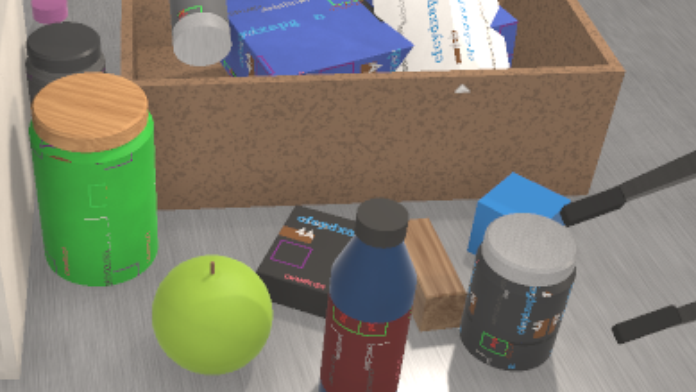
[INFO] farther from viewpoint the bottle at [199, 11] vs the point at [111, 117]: the bottle at [199, 11]
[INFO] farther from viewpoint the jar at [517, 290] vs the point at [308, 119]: the point at [308, 119]
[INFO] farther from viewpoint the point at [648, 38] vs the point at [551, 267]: the point at [648, 38]
